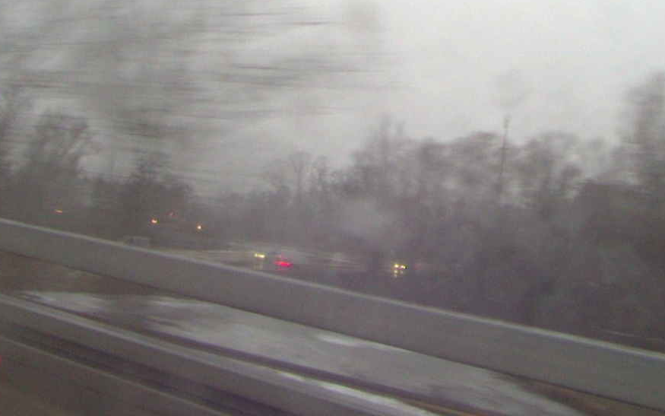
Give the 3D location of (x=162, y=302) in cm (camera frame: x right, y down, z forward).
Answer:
(-91, 49, 412)

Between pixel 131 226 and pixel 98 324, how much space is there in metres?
1.45

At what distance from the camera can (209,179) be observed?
10.9 meters

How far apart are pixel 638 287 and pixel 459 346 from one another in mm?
16523

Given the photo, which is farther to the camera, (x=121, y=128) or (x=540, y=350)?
(x=540, y=350)

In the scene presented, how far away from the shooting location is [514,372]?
5391 centimetres

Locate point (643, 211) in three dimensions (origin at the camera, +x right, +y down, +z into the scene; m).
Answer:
(25.41, 0.33, 59.63)

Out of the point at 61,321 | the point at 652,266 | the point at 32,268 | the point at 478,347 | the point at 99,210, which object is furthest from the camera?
the point at 478,347

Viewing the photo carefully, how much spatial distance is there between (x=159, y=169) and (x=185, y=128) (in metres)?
0.65

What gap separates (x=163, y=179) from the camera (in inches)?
417

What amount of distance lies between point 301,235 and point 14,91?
20.7 feet

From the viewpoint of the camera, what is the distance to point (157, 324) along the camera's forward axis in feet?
33.2

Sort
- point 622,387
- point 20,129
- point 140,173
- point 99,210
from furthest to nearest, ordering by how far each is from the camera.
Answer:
point 622,387 → point 20,129 → point 140,173 → point 99,210

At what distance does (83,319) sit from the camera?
9.72 metres

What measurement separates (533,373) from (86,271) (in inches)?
2119

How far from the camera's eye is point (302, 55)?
11.1 m

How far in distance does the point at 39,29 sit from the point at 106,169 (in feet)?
13.4

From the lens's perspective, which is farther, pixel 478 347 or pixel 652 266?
pixel 478 347

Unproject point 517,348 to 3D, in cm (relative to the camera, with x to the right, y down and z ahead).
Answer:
(1555, 1139, 6220)

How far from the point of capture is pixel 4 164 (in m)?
14.1

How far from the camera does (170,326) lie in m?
11.0

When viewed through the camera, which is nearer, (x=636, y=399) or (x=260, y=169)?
(x=260, y=169)

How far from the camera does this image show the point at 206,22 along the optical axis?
38.8ft
